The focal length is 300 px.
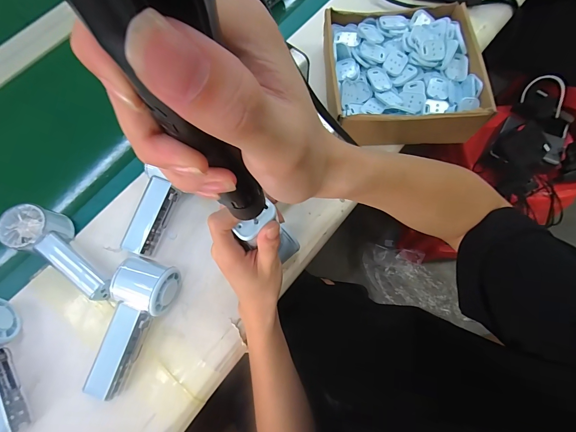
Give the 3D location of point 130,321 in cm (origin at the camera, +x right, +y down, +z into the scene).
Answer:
(-17.8, 11.9, 34.3)

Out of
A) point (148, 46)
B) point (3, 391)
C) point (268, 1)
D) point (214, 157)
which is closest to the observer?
point (148, 46)

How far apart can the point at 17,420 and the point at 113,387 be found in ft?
0.352

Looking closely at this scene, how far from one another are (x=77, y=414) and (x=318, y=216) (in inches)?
14.23

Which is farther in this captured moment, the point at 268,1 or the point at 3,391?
the point at 268,1

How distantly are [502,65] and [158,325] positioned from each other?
1.024 metres

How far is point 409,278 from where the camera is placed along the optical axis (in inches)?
41.98

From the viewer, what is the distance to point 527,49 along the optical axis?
2.523ft

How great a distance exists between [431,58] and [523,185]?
1.518 feet

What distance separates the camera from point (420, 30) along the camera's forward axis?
0.436m

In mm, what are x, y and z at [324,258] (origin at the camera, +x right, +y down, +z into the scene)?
(137, 160, 1140)

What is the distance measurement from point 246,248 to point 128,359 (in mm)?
200

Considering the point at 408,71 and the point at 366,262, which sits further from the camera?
the point at 366,262

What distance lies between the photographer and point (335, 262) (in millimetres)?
1128

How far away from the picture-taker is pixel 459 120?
0.389m

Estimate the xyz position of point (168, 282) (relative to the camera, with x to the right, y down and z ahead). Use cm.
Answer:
(-13.8, 7.7, 35.1)

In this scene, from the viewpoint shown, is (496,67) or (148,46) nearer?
(148,46)

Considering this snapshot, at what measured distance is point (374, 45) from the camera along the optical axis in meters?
0.438

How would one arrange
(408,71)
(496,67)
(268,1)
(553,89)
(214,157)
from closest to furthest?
(214,157) < (408,71) < (268,1) < (553,89) < (496,67)

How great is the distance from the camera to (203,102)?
74 mm

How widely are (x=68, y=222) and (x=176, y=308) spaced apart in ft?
0.636

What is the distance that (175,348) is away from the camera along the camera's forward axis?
14.35 inches

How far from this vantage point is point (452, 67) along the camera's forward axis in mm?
426
